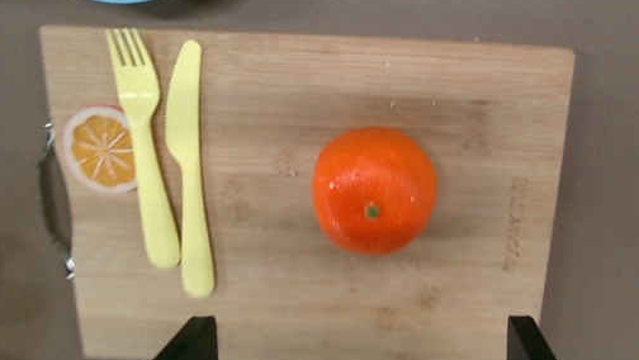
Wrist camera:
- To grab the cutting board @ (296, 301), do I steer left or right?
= left
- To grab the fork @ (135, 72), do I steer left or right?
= left
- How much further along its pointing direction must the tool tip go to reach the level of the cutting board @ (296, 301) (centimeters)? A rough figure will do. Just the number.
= 18
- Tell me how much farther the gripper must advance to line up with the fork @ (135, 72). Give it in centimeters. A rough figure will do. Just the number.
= 14
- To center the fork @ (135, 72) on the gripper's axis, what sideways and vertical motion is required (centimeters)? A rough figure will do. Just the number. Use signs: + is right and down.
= [-15, -9]
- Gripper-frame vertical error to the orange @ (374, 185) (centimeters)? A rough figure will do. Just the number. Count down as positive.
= -3
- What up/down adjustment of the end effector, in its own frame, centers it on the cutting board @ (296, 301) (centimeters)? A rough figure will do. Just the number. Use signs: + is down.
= 7
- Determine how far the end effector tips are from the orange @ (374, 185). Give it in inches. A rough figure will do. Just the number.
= 4
